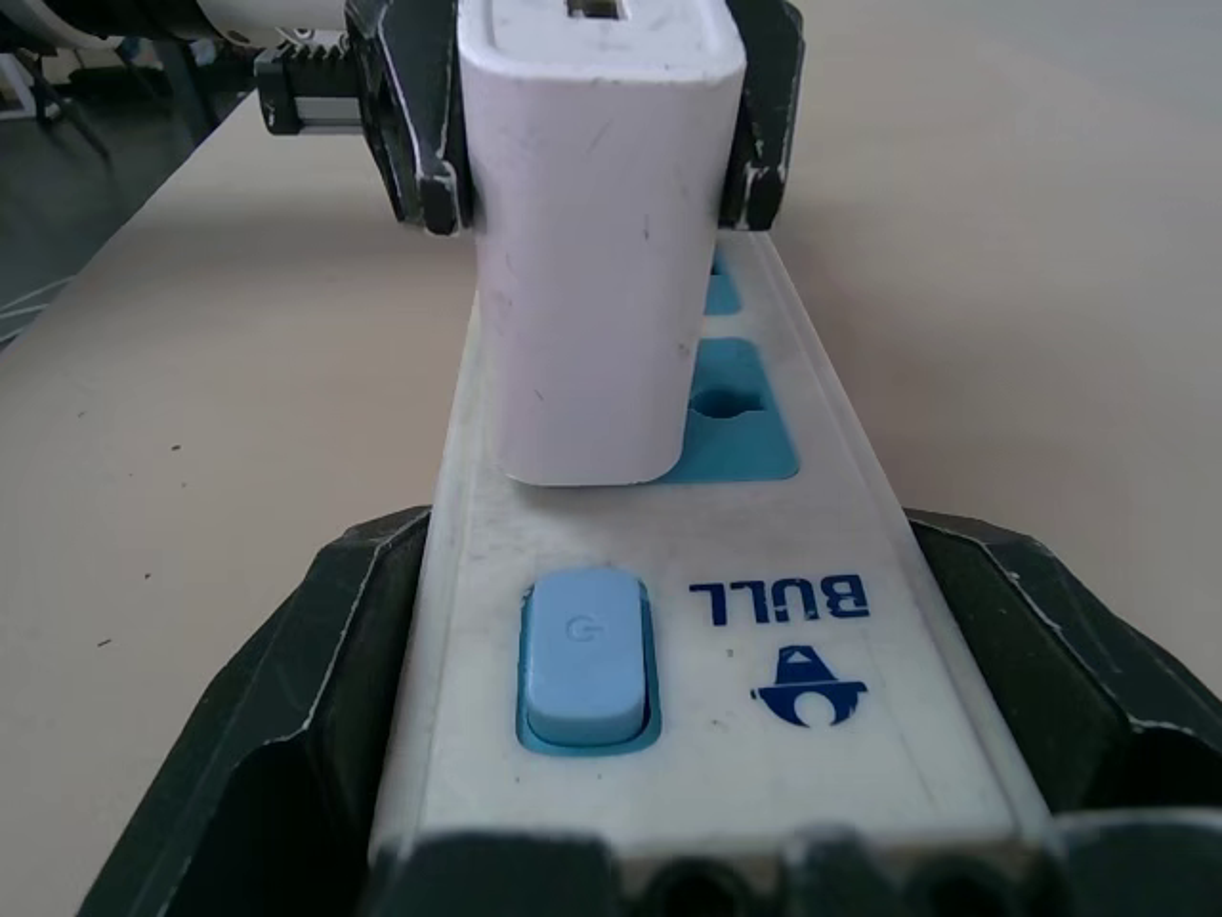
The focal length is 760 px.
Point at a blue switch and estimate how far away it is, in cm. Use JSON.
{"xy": [587, 656], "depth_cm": 7.0}
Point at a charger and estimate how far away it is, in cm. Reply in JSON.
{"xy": [590, 230], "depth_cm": 7.1}
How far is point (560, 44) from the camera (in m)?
0.067
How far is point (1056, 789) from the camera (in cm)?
6.5
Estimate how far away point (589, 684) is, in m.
0.068
